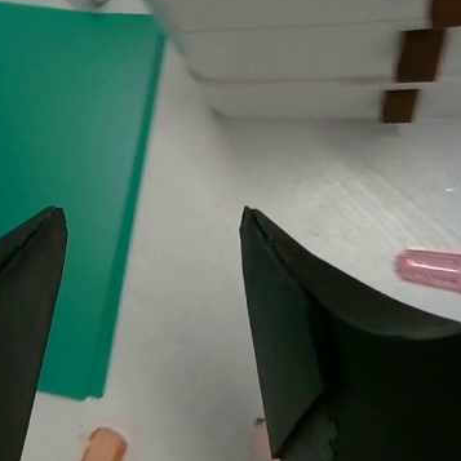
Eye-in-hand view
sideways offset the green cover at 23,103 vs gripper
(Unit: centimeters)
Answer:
left: 12.7
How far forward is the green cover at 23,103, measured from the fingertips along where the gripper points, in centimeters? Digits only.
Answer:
23.8
